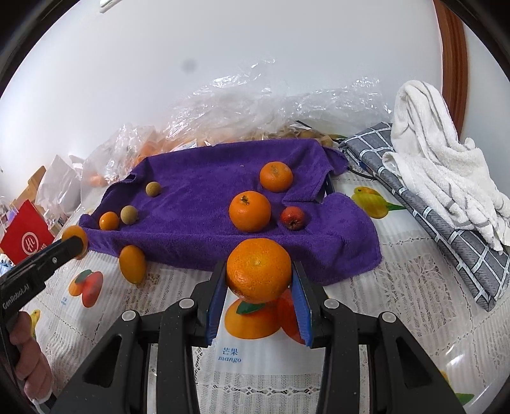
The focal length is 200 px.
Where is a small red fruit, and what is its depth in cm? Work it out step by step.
Location: (292, 217)
Edges: (284, 209), (302, 227)
Apparent size = sqrt((302 - 284)**2 + (227 - 209)**2) = 25 px
Actual size ~ 2.5 cm
Depth = focal length * actual size / apparent size = 200 * 2.5 / 25 = 20.0 cm
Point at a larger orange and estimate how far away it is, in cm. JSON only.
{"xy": [258, 271], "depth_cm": 10.3}
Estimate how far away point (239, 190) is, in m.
0.258
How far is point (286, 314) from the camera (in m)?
0.137
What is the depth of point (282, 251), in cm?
11.3
